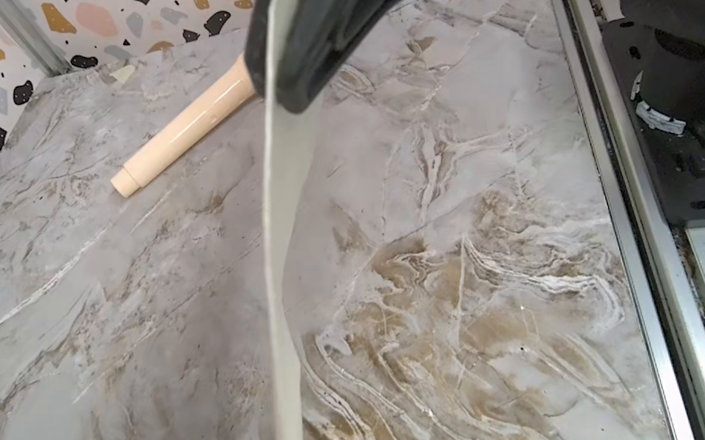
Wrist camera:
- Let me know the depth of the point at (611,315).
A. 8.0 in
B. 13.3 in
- B.
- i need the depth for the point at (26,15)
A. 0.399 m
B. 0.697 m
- B.
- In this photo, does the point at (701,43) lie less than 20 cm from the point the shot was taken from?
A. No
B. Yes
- A.
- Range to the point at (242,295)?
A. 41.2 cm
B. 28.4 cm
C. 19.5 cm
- A.
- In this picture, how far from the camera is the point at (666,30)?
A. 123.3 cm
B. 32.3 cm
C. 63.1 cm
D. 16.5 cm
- B.
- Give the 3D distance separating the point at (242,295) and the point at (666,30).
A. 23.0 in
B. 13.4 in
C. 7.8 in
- B.
